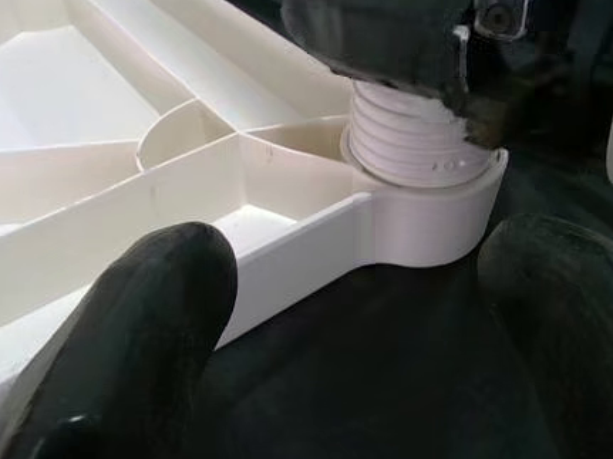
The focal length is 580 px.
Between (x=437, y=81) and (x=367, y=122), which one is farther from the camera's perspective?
(x=367, y=122)

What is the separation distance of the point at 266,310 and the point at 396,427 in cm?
5.1

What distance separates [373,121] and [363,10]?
0.043 m

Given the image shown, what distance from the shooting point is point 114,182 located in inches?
7.93

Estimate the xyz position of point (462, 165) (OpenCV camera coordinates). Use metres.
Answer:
(0.045, -0.018, 0.167)

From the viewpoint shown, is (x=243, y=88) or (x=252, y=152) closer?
(x=252, y=152)

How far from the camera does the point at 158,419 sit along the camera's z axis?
6.9 cm

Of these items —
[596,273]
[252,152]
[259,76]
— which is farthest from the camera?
[259,76]

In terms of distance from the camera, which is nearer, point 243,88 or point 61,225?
point 61,225

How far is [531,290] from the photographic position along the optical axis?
0.083 metres

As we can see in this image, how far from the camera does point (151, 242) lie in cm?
8.6

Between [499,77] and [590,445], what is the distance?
7.4 centimetres

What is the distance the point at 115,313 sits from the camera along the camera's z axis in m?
0.068

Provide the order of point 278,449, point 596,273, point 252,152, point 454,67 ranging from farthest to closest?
point 252,152, point 278,449, point 454,67, point 596,273

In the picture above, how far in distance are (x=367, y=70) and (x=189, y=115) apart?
90mm

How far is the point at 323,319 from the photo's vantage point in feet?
0.606

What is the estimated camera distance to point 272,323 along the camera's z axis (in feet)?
0.604

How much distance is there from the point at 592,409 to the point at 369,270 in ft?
0.426

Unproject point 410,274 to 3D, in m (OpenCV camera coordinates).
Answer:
(0.034, 0.015, 0.194)

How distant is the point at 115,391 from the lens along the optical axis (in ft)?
0.200

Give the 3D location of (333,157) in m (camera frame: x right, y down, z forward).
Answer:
(0.009, -0.025, 0.200)

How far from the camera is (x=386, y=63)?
0.131 metres

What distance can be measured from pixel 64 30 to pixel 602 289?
0.337m
